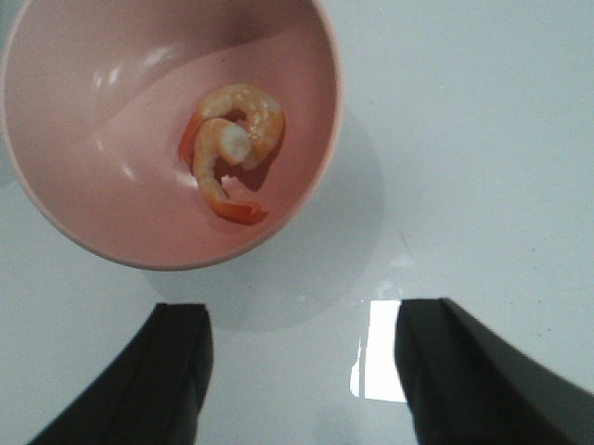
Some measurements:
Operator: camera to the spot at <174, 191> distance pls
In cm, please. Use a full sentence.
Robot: The camera sees the spot at <174, 191> at a depth of 22.8 cm.
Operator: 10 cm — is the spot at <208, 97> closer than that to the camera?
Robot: nope
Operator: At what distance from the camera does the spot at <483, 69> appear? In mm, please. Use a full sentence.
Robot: From where the picture was taken, the spot at <483, 69> is about 227 mm away.
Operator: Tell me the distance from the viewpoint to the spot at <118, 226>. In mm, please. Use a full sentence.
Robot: The spot at <118, 226> sits 202 mm from the camera.
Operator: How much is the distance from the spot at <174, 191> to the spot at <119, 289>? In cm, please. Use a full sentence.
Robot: The spot at <119, 289> lies at a distance from the spot at <174, 191> of about 6.5 cm.
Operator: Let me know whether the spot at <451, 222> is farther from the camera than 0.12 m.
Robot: yep
